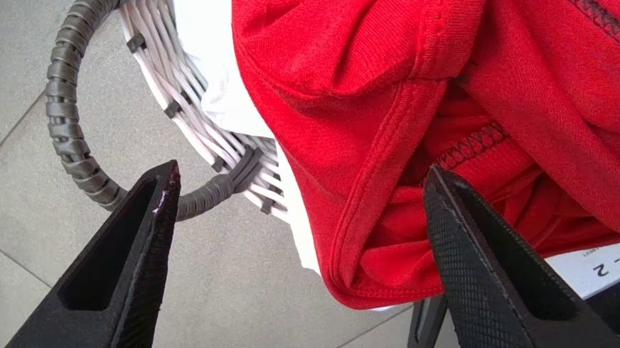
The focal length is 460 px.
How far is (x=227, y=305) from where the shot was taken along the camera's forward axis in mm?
723

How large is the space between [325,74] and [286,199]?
0.151 m

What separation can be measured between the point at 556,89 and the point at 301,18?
0.243 feet

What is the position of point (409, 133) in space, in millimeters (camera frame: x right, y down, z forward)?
(30, -12, 149)

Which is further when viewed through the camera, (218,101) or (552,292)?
(218,101)

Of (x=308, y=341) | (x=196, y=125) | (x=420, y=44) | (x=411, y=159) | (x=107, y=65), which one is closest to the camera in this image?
(x=420, y=44)

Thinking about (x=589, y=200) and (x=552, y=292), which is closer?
(x=552, y=292)

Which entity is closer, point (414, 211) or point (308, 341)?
point (414, 211)

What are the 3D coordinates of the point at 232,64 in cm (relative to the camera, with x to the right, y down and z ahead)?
(-4.2, -5.8, 24.6)

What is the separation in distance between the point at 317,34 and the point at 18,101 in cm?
56.5

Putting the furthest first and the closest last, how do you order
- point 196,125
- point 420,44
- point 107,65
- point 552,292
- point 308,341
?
1. point 308,341
2. point 107,65
3. point 196,125
4. point 420,44
5. point 552,292

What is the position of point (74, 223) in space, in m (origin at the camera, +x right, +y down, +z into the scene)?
(-0.347, 0.072, 0.644)

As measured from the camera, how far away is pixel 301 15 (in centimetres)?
14.4

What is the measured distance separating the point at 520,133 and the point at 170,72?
0.570 feet

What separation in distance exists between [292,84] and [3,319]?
2.694ft

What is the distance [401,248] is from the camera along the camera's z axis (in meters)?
0.196

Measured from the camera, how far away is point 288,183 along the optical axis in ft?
0.917

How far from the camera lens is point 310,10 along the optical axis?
14.3 cm

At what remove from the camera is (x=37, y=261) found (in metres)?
0.670

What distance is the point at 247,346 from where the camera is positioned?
2.516ft

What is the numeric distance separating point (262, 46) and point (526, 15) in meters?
0.076

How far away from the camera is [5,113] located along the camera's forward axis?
22.30 inches

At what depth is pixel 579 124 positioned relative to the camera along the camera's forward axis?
0.136 m
